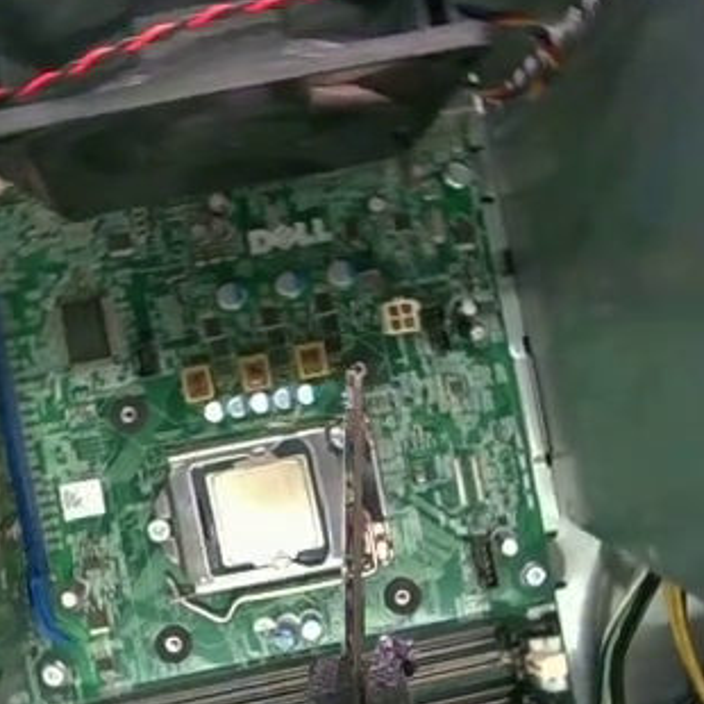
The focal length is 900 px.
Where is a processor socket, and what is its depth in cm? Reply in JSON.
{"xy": [255, 507], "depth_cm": 28.3}
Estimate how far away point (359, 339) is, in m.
0.291
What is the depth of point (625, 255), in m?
0.208
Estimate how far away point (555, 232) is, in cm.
25.3
